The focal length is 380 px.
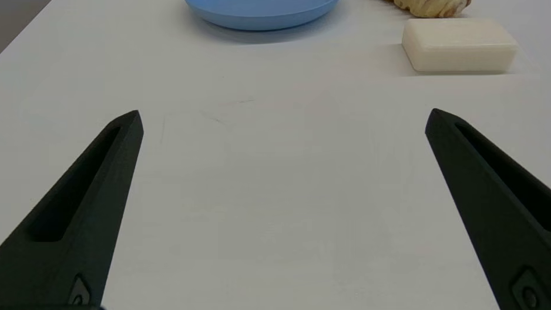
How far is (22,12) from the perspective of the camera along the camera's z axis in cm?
59.6

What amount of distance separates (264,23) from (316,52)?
0.211 ft

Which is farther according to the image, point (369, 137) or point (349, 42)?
point (349, 42)

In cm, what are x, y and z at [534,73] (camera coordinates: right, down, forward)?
(23.5, -7.4, 34.6)

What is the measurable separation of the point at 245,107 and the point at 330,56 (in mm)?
116

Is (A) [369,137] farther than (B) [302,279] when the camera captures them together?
Yes

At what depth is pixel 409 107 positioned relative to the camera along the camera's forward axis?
12.46 inches

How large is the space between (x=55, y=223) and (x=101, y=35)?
42.4 centimetres

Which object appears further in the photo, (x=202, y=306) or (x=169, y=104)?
(x=169, y=104)

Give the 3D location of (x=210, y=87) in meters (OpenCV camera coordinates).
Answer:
(-0.061, -0.063, 0.349)

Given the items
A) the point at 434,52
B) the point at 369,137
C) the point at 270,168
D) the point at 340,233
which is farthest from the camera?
the point at 434,52

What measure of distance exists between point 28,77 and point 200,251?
11.44 inches

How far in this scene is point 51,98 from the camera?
1.134 feet

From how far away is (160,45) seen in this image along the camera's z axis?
0.414 metres

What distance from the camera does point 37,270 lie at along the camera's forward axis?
65 millimetres

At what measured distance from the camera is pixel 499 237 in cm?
8.7

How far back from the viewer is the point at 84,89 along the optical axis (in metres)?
0.354

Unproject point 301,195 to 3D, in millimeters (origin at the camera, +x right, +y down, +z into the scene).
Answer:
(17, 26, 254)

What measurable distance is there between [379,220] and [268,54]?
0.727 ft

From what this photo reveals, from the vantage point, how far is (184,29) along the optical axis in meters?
0.442

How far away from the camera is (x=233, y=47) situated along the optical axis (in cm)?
40.3

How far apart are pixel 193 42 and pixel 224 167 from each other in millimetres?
203

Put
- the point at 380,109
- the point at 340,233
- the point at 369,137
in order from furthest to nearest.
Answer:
the point at 380,109 > the point at 369,137 > the point at 340,233
